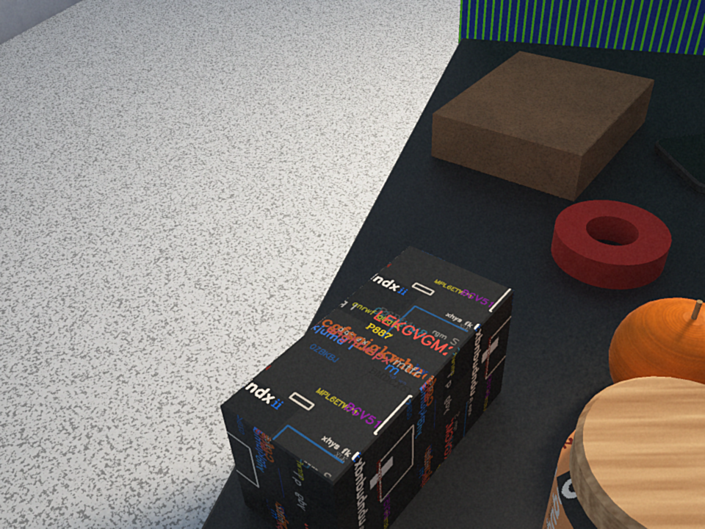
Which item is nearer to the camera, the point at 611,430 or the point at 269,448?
the point at 611,430

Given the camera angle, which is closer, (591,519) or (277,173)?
(591,519)

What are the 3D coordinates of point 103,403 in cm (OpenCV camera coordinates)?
(-45.3, 25.3, 124.2)

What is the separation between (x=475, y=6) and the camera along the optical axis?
768 millimetres

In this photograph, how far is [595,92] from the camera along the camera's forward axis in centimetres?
54.4

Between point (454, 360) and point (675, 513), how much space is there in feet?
0.384

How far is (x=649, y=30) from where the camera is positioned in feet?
2.385

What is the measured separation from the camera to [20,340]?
1.382 meters

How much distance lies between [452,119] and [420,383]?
298 millimetres

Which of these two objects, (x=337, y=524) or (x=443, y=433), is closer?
(x=337, y=524)

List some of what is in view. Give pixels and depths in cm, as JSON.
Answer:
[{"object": "box", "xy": [371, 397], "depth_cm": 26.9}]

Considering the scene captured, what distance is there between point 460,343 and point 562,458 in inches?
3.13

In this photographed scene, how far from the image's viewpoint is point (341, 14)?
2.815m

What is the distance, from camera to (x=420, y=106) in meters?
2.120

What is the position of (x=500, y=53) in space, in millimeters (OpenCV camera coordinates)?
(154, -220, 713)

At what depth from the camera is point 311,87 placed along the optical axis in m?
2.266

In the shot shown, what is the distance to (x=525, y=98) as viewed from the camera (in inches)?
21.32

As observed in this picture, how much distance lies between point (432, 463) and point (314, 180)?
5.030 ft
